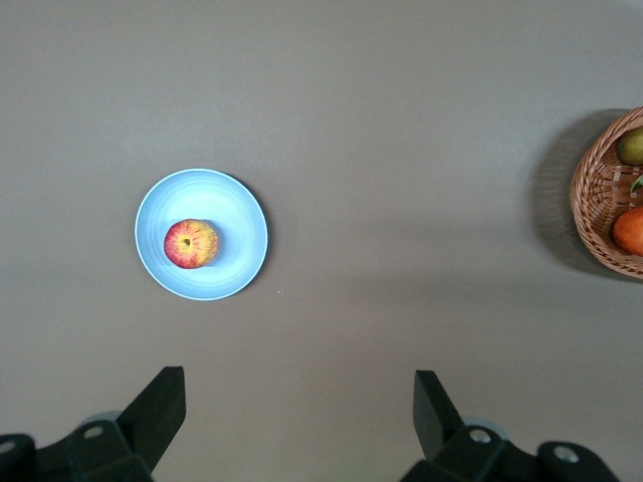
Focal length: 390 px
The up/down move of the end effector in its own frame that lines it up with the apple near (191, 245) is 0.03 m up.
From the viewpoint of this photo, the apple near (191, 245) is 0.54 m away.
The horizontal offset in the image from the tool tip to the apple near (191, 245) is 0.18 m to the left.
